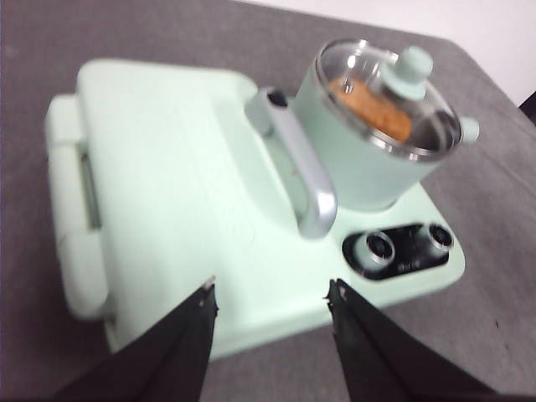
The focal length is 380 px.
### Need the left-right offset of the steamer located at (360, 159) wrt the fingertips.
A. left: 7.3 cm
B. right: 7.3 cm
B.

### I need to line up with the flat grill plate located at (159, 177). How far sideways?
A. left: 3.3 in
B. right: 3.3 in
A.

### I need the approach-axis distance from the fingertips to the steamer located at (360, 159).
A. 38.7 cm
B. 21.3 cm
B.

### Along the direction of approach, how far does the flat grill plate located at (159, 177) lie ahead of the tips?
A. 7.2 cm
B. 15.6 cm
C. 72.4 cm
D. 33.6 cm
B.

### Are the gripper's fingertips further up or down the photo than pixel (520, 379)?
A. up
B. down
A.

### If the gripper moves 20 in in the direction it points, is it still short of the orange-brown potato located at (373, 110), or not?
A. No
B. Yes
A.

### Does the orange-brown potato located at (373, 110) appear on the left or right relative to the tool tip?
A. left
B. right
B.

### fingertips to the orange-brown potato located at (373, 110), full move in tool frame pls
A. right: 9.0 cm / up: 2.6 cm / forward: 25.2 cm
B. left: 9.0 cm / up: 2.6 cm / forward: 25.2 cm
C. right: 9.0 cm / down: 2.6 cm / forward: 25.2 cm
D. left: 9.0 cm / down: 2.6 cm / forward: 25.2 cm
A.

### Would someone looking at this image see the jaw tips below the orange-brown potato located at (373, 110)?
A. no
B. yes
B.

